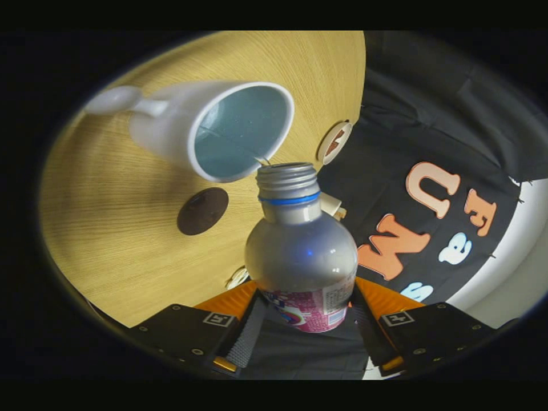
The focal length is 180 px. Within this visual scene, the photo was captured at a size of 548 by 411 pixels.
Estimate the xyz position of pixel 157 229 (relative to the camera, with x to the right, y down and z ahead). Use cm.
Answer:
(-16.5, 3.6, 21.6)

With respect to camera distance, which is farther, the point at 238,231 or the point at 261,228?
the point at 238,231

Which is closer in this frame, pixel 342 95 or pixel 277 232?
pixel 277 232

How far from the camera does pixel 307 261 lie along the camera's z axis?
0.09 m

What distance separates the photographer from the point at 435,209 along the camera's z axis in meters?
0.61

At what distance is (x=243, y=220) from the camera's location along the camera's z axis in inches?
19.33

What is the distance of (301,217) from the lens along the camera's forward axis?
3.60 inches

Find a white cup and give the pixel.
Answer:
[219,128]

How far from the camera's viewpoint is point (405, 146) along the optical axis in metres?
0.68

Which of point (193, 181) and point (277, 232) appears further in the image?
point (193, 181)

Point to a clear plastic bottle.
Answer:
(300,251)

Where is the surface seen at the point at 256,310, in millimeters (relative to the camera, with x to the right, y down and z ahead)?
(-15, 77, 100)

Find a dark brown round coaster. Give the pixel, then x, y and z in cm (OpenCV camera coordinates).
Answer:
(202,210), at (-12.0, 1.0, 29.1)

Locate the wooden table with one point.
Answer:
(122,228)

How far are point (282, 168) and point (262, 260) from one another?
0.06m

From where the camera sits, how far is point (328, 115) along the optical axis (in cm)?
45.7

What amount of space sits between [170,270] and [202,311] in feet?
0.97

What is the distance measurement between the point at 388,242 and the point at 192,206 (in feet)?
2.66

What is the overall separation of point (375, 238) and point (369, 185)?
0.29 metres

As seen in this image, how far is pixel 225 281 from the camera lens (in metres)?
0.59

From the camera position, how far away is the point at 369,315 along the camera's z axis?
76mm
